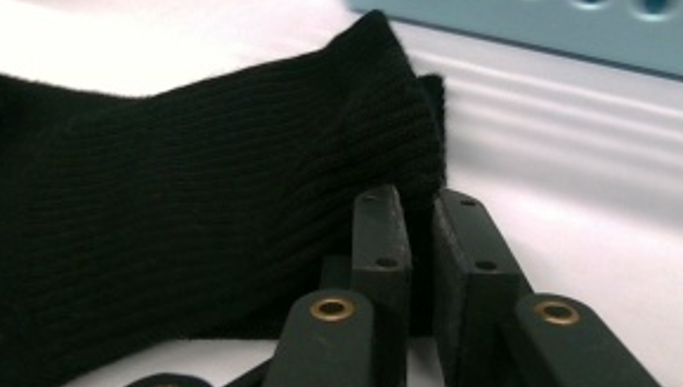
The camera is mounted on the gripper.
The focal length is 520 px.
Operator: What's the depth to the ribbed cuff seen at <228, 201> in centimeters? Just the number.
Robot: 11.9
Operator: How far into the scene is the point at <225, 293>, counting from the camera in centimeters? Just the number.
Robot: 10.2
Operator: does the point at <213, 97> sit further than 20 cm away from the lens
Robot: Nope
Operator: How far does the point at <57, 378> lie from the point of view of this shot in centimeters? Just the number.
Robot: 9.8
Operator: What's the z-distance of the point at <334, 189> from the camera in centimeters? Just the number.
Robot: 10.7
